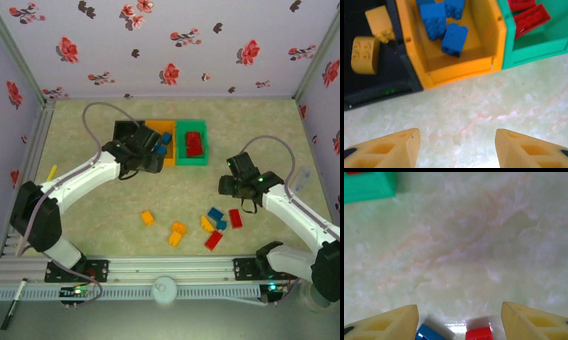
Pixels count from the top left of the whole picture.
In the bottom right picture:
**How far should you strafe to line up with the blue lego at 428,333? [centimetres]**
3.8 left

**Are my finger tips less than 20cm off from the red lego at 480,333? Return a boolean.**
true

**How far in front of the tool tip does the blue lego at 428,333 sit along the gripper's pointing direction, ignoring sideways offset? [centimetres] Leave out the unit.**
4.5

